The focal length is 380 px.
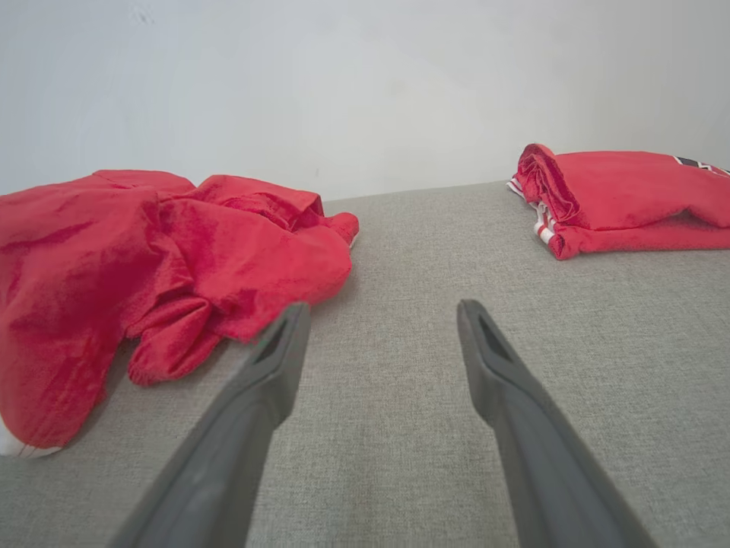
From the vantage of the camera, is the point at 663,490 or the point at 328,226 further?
the point at 328,226

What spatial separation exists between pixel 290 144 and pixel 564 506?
0.618m

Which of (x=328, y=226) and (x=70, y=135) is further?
(x=70, y=135)

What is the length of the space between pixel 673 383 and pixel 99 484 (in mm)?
296

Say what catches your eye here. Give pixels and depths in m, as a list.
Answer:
- garment (138, 266): 0.226 m

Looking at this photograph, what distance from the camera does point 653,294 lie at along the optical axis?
0.220 metres

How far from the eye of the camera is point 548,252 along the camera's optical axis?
0.899 feet

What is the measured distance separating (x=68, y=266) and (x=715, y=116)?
78.1 cm

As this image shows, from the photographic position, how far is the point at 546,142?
1.837 feet

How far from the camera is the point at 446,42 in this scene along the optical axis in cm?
51.6

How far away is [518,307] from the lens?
0.230 metres

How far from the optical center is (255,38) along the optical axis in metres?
0.539

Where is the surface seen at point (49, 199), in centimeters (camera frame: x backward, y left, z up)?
(-22.6, 18.1, 4.2)

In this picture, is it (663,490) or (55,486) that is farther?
(55,486)

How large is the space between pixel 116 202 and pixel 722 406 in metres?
0.339

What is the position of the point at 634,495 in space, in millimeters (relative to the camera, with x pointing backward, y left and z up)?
(-134, -110, -91)

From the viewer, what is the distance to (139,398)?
0.738 feet

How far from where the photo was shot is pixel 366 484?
0.529 feet
